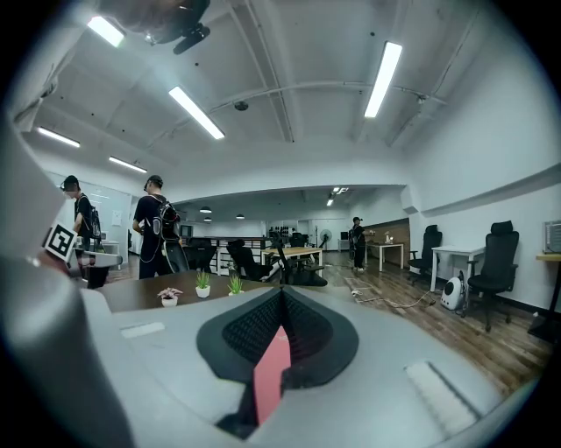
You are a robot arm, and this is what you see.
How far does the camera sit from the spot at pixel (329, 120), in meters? 2.270 m.
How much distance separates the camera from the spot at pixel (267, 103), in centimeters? 194.9 cm.
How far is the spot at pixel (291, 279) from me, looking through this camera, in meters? 1.498 m.
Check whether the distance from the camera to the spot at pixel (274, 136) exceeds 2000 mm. Yes.
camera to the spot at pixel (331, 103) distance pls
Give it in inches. 72.8 in.
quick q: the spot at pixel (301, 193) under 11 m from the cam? Yes.
